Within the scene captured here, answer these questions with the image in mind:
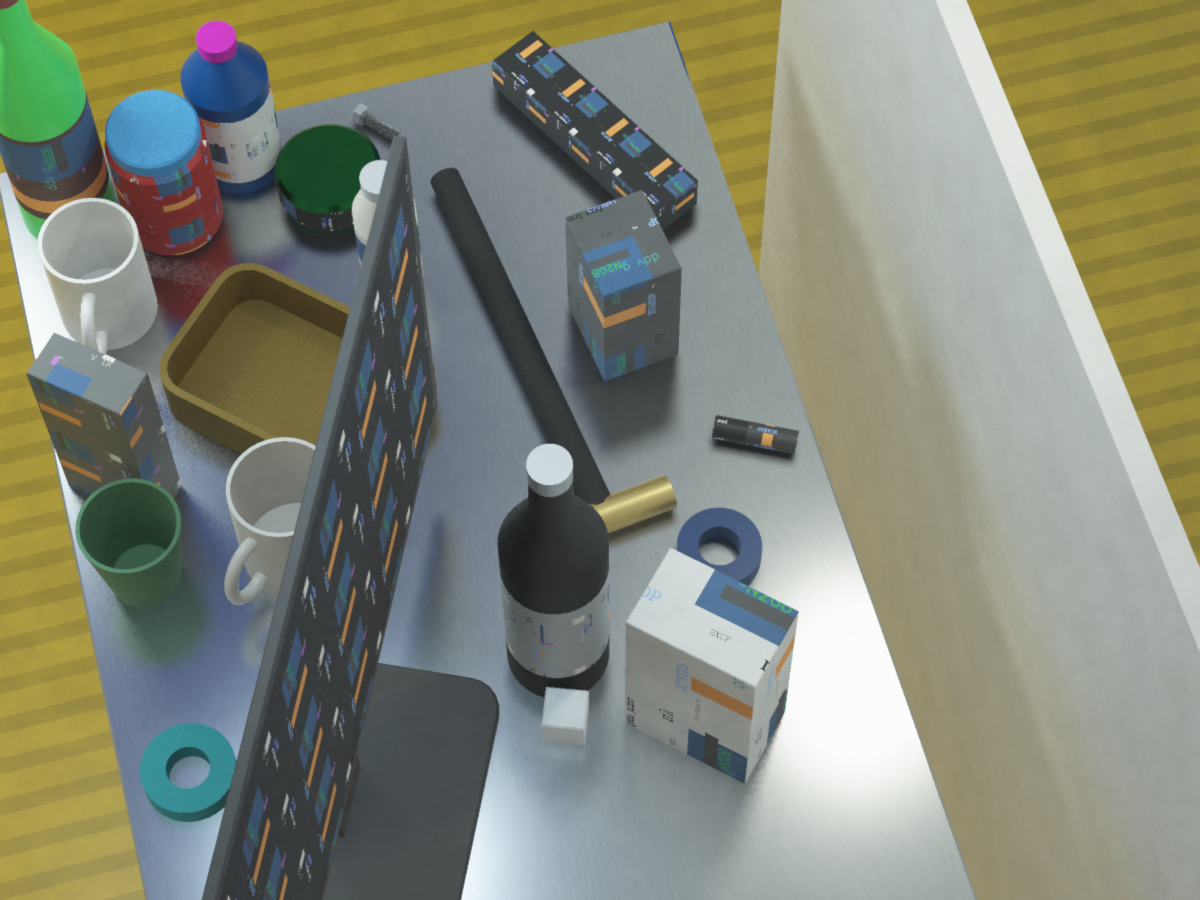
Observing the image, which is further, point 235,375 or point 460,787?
point 235,375

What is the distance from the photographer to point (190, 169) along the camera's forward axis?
216.5 centimetres

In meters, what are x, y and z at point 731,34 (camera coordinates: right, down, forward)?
(0.156, -0.493, 3.362)

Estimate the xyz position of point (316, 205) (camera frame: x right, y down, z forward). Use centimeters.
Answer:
(-22.4, -19.3, 223.7)

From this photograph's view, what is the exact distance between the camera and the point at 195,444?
2178 millimetres

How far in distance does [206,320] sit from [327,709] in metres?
0.487

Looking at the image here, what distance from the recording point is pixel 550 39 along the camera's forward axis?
11.023 ft

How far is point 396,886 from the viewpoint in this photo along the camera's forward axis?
2002 millimetres

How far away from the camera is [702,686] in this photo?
6.345 feet

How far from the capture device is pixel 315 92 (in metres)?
3.326

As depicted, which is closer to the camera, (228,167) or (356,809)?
(356,809)

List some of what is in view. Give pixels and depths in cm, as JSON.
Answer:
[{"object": "bolt", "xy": [373, 122], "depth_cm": 230.1}, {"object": "can", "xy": [323, 175], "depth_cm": 225.0}]

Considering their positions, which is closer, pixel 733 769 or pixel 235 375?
pixel 733 769

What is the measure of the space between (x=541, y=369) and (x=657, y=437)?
0.103 m

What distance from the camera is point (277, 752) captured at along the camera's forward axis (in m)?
1.656

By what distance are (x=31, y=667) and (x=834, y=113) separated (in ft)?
3.797

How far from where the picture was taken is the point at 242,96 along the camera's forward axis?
7.153ft

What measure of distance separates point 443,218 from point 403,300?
0.424 metres
